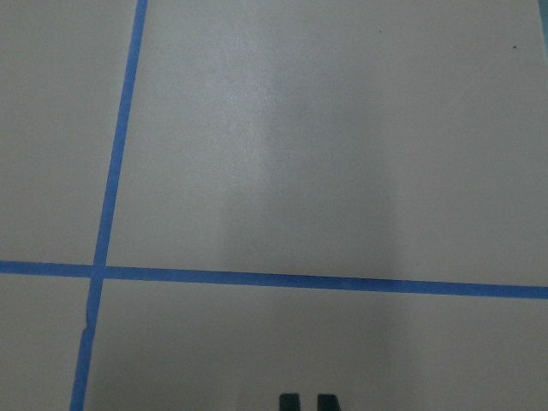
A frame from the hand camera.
Estimate depth: the spot at [545, 228]. [millimetres] No need to be exact. 346 mm.
Estimate depth: the spot at [131, 123]. [millimetres] No need to be exact. 354 mm.
Estimate depth: the spot at [276, 351]. [millimetres] No need to be exact. 310 mm.
Estimate depth: the spot at [152, 39]. [millimetres] No need to be exact. 377 mm.
Estimate depth: the spot at [213, 294]. [millimetres] No need to be exact. 319 mm.
Estimate depth: the spot at [408, 356]. [millimetres] No need to be exact. 314 mm.
Between the spot at [131, 123] and the spot at [276, 351], how far is it, in millimetres? No need to be exact. 232 mm.
If I drew a straight line from the spot at [111, 23] to the spot at [545, 228], how long would it be, in millimetres? No need to be exact. 442 mm.
